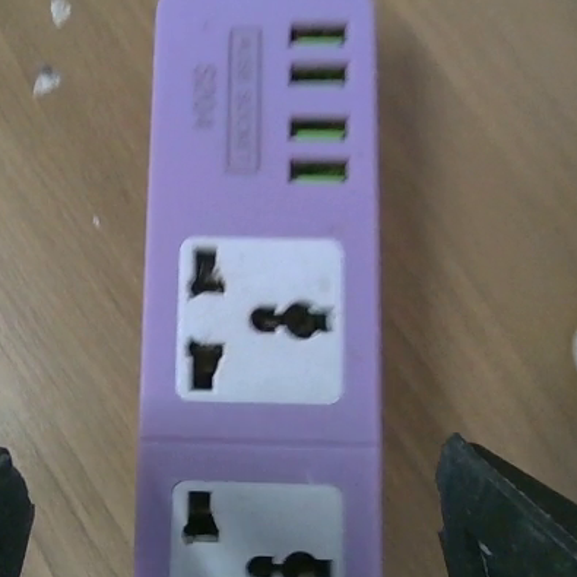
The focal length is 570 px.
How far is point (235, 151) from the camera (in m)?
0.12
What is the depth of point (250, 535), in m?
0.11
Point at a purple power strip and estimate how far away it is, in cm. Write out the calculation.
Position in the image: (265, 62)
Opposite edges: (145, 300), (379, 300)
Size in pixels = 379 - 145 = 234 px
True size ≈ 4.7 cm
Depth = focal length × true size / size in pixels = 570 × 4.7 / 234 = 11.4 cm
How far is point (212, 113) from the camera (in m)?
0.12
